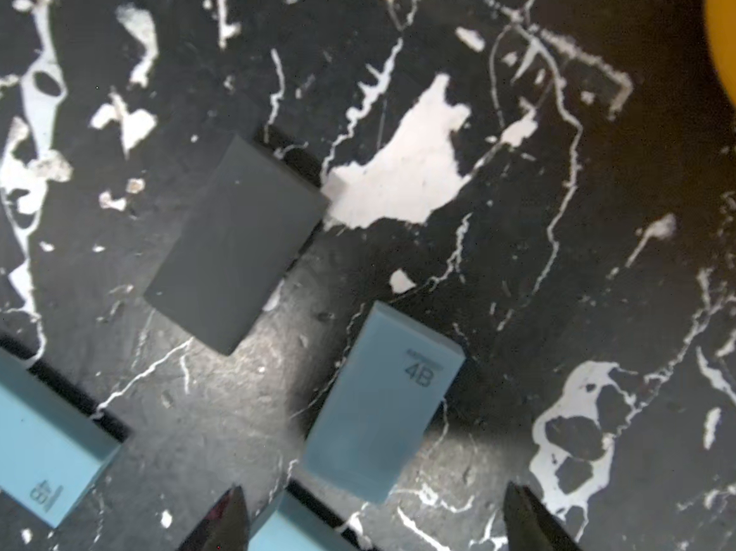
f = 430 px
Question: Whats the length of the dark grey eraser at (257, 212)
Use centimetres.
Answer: 4.4 centimetres

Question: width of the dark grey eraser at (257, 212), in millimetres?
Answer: 25 millimetres

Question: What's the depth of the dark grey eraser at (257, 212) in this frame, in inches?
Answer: 3.8 inches

